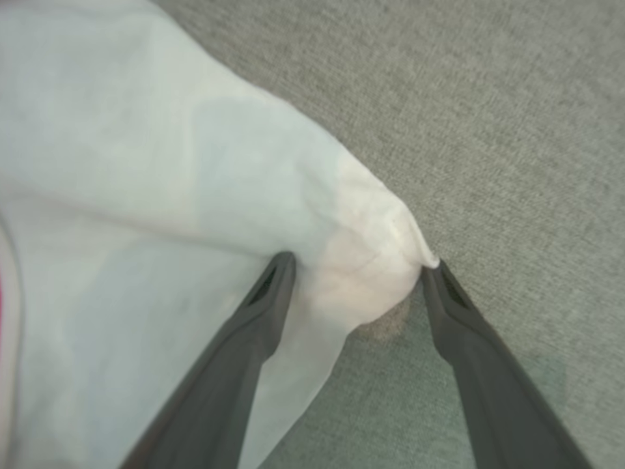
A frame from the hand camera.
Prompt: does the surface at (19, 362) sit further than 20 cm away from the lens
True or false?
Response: false

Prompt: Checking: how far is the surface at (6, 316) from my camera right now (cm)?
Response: 9.4 cm

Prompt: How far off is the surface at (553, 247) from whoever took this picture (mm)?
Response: 92 mm

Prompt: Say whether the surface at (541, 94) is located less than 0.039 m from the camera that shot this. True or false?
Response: false

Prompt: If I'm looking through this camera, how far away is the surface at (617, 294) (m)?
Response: 0.096 m

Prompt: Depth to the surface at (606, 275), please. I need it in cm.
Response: 9.4 cm

